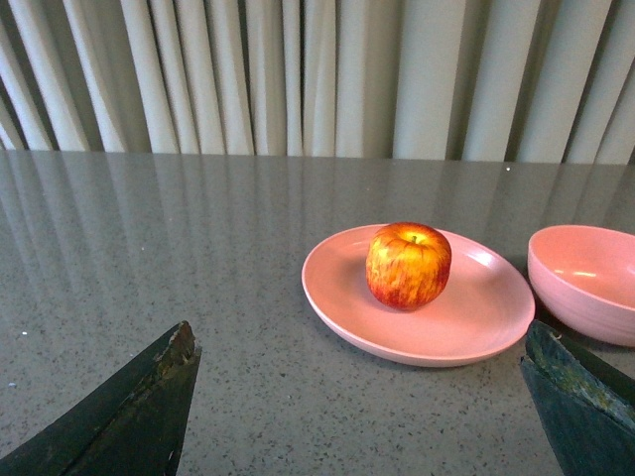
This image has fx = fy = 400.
Operator: From the camera's perspective, should a hand pushing the apple sideways away from the gripper start on its left or right side?
Robot: Left
Operator: Do you disagree or agree: the gripper isn't to the right of the apple in the wrist camera image.
Robot: Agree
